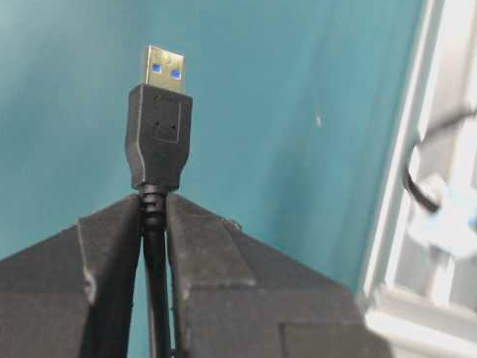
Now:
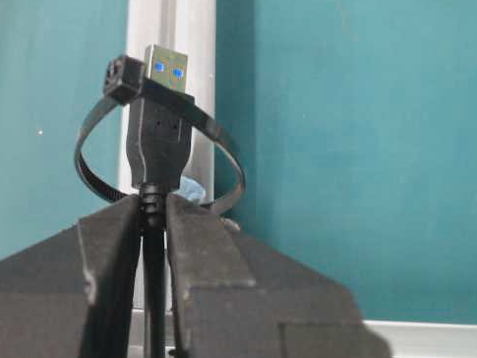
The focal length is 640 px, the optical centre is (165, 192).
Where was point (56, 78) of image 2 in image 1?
[341, 74]
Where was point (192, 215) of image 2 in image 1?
on the gripper
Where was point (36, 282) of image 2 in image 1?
on the gripper
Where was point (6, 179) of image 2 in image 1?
[283, 155]
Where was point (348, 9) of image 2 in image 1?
out of view
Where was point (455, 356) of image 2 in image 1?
out of view
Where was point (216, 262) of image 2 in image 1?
on the gripper
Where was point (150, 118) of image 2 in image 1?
moved
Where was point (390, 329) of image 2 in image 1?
out of view
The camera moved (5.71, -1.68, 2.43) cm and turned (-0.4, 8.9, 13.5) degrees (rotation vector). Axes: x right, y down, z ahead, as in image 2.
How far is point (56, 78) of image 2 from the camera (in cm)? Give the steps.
In image 1: (341, 74)
Lens distortion: small
With the camera's turn undone = (341, 74) rotated by (0.4, -8.9, -13.5) degrees = (207, 47)
Parallax in x = 207 − 56 = 151 px
Pixels from centre = 207 − 165 = 42 px
Depth = (focal length × move right − pixels from centre × move ahead) ÷ parallax = (640 × 5.71 − 42 × 2.43) ÷ 151 = (3654.4 − 102.06) ÷ 151 = 3552.34 ÷ 151 = 23.5 cm
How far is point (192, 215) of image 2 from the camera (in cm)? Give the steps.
In image 1: it moves with the camera, so can't triangulate
Estimated depth ≈ 13.0 cm
